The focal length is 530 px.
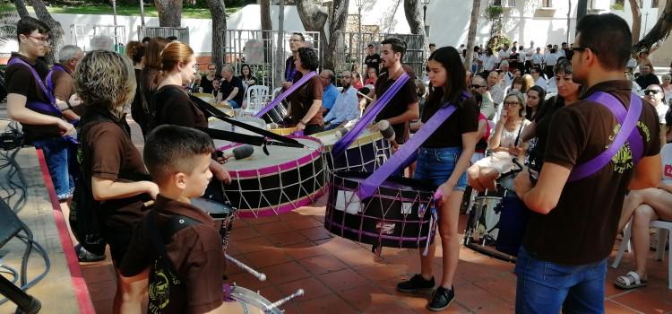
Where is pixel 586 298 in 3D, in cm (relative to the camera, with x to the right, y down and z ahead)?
(100, 56, 211)

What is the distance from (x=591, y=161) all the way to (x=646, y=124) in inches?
11.2

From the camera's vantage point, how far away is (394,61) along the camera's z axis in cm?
447

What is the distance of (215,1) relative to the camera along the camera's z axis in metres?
15.1

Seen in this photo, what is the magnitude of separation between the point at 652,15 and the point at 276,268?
121 feet

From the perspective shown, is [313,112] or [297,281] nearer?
[297,281]

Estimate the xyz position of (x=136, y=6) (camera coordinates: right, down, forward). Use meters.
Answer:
(-13.22, -9.95, 35.19)

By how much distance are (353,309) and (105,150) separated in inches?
76.2

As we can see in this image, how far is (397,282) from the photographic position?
12.7 ft

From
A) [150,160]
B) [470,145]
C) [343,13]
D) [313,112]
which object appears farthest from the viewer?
[343,13]

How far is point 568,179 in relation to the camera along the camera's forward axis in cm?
192

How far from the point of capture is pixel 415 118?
4.58 metres

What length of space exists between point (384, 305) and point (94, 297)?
6.37 ft

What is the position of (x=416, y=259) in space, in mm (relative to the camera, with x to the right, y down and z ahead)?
(646, 826, 4273)

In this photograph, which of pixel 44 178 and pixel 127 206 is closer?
pixel 127 206

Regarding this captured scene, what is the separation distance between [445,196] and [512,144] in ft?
7.46

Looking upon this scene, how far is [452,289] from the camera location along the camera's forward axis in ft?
11.6

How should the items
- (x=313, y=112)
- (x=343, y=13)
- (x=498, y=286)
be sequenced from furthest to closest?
(x=343, y=13) → (x=313, y=112) → (x=498, y=286)

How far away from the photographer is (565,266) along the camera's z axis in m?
1.98

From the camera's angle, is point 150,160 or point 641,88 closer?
point 150,160

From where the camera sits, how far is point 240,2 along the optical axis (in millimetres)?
37125

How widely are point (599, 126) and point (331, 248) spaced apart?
2.97 metres

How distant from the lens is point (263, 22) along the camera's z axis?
16.5m
